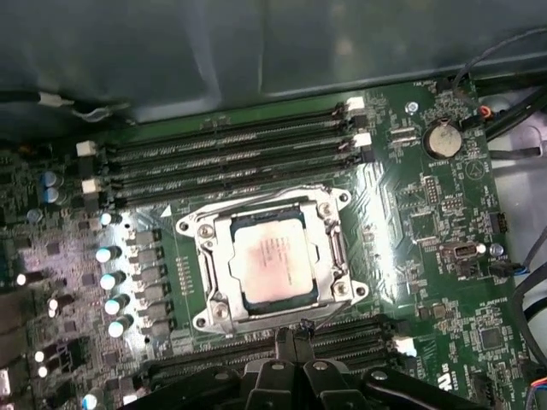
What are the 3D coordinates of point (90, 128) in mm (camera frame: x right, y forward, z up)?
(-103, 190, 46)

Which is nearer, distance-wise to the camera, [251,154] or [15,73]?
[15,73]

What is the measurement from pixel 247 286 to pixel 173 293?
4.4 centimetres

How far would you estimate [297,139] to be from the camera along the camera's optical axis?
199mm

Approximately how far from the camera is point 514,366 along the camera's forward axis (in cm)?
20.5

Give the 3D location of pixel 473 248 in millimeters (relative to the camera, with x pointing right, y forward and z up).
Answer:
(116, 194, -22)

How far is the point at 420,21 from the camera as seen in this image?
0.142m

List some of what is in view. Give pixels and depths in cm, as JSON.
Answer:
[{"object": "cpu", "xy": [273, 267], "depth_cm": 19.1}, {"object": "round coin battery", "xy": [444, 137], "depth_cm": 20.2}, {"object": "green motherboard", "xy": [427, 221], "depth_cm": 20.5}]

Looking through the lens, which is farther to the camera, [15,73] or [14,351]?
[14,351]

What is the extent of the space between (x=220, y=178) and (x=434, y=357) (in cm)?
16.7

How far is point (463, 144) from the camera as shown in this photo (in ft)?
0.684

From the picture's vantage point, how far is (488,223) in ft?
0.682

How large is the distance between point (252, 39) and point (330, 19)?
1.22 inches

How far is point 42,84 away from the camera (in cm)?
14.3

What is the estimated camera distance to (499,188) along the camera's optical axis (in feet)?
0.735

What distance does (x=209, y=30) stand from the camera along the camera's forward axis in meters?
0.123

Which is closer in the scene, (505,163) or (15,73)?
(15,73)
